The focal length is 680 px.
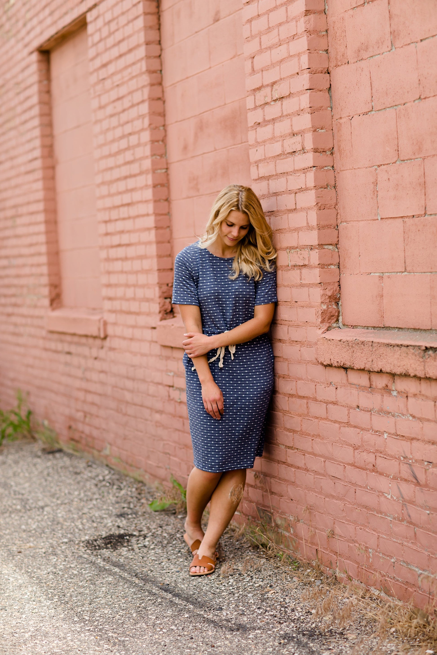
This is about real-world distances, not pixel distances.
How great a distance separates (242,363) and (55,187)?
4.09m

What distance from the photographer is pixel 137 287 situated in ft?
17.3

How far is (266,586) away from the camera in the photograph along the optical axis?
341cm

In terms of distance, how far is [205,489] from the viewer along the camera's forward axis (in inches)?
148

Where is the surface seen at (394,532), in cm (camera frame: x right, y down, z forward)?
(78, 91, 301)

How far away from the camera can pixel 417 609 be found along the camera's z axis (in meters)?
2.88

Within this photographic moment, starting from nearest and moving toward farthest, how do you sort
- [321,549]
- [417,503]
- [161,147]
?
1. [417,503]
2. [321,549]
3. [161,147]

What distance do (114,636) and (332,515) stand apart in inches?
46.4

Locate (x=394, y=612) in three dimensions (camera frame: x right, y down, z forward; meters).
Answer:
(0.76, 1.23, 2.93)

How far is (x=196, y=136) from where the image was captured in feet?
15.1

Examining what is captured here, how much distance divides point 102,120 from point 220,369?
9.47ft

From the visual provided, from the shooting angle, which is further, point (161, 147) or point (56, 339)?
point (56, 339)

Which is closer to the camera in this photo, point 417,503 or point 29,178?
point 417,503

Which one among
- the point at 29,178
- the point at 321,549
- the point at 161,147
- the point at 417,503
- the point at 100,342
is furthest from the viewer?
the point at 29,178

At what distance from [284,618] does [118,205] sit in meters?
3.46

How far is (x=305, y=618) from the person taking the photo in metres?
3.06

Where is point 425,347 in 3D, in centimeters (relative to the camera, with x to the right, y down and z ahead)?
(84, 8, 274)

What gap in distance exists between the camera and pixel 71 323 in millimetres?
6316

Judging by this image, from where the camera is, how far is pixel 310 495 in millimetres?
3531

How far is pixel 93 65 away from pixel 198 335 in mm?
3149

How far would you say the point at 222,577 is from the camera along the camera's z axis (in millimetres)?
3570

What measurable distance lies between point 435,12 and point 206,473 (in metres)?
2.48

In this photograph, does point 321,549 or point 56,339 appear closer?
point 321,549
